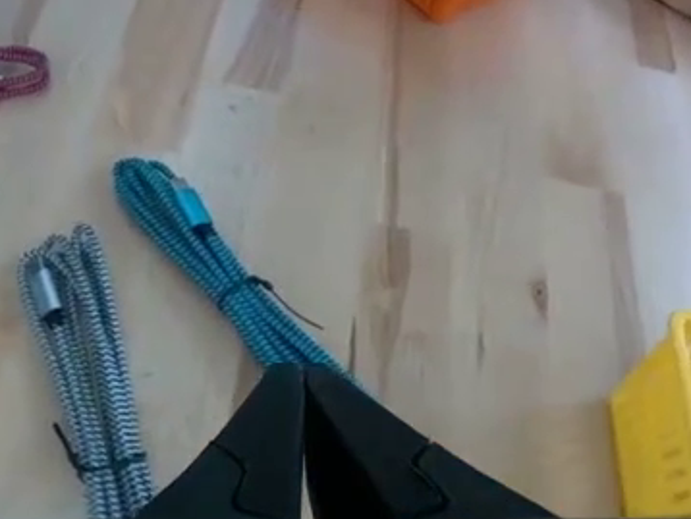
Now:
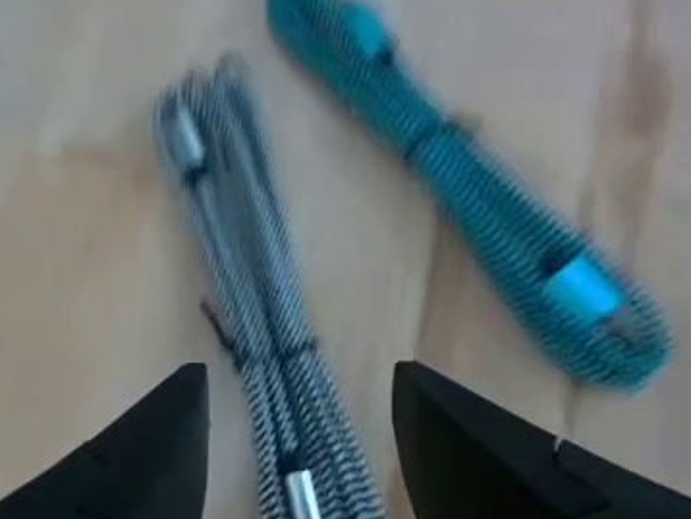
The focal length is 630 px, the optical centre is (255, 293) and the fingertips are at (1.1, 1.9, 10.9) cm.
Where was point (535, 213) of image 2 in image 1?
[313, 347]
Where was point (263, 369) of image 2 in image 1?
[101, 476]
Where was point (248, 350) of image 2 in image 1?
[89, 461]
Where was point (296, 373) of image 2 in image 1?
[127, 479]
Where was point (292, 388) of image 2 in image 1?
[123, 492]
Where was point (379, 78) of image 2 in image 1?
[201, 243]
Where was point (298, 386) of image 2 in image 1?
[128, 490]
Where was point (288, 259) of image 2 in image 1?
[124, 387]
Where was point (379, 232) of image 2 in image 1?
[197, 363]
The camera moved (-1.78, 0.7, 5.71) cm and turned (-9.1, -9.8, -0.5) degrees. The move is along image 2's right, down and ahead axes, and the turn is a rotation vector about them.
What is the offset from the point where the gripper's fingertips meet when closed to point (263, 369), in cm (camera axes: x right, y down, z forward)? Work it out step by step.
In image 1: (101, 476)
Lens distortion: small
With the camera's turn undone = (101, 476) rotated by (9.1, 9.8, 0.5) degrees = (214, 367)
Shift in x = 214 - 263 = -49 px
Pixels from centre = 214 - 255 = -41 px
Depth = (focal length * move right - pixels from centre * move ahead) / shift = (630 * (-1.78) - (-41) * 5.71) / (-49) = (-1121.4 - (-234.11)) / (-49) = -887.29 / (-49) = 18.1 cm
Right of the camera = (x - centre x) * depth / focal length = (263 - 255) * 18.1 / 630 = 0.2 cm
Down from the camera = (y - centre y) * depth / focal length = (369 - 293) * 18.1 / 630 = 2.2 cm
Offset = (right, down, depth) - fingertips = (0.2, 2.2, 18.1) - (1.1, 1.9, 10.9) = (-0.9, 0.3, 7.2) cm
If I closed now, would that point be between the fingertips? no
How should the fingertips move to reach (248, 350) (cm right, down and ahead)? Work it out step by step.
In image 1: (89, 461)
Lens distortion: small
With the camera's turn undone = (89, 461) rotated by (9.1, 9.8, 0.5) degrees = (203, 353)
Shift in x = 203 - 248 = -45 px
Pixels from centre = 203 - 255 = -52 px
Depth = (focal length * move right - pixels from centre * move ahead) / shift = (630 * (-1.78) - (-52) * 5.71) / (-45) = (-1121.4 - (-296.92)) / (-45) = -824.48 / (-45) = 18.3 cm
Right of the camera = (x - centre x) * depth / focal length = (248 - 255) * 18.3 / 630 = -0.2 cm
Down from the camera = (y - centre y) * depth / focal length = (350 - 293) * 18.3 / 630 = 1.7 cm
Offset = (right, down, depth) - fingertips = (-0.2, 1.7, 18.3) - (1.1, 1.9, 10.9) = (-1.3, -0.2, 7.4) cm
If I closed now, would that point be between the fingertips? no
